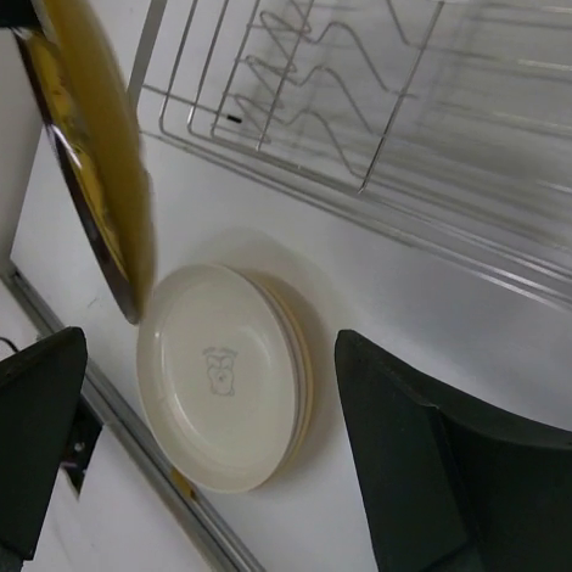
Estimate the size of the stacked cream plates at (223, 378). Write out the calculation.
True size ≈ 19.3 cm
Endpoints: (223, 267), (223, 491)
Size in pixels = 491 - 267 = 224 px
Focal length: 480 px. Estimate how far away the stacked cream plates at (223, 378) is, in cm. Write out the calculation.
Distance from the camera = focal length * true size / size in pixels = 480 * 19.3 / 224 = 41.4 cm
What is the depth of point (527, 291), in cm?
28.8
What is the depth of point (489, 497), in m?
0.06
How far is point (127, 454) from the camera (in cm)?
54.6
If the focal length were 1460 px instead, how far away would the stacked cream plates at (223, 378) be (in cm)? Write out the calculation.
Distance from the camera = focal length * true size / size in pixels = 1460 * 19.3 / 224 = 125.8 cm
